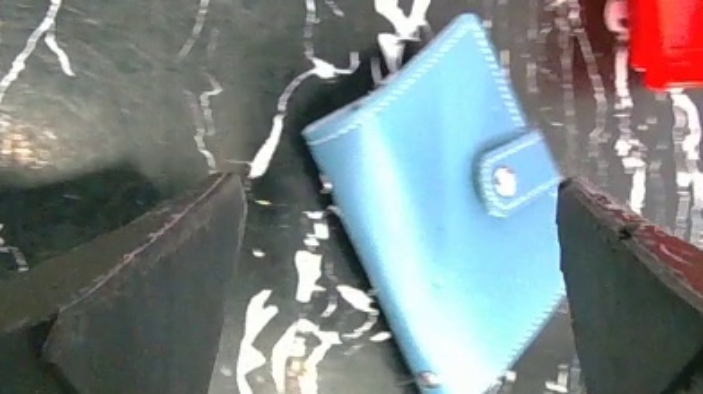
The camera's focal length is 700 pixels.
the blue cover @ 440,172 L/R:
right
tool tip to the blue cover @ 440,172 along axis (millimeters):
40
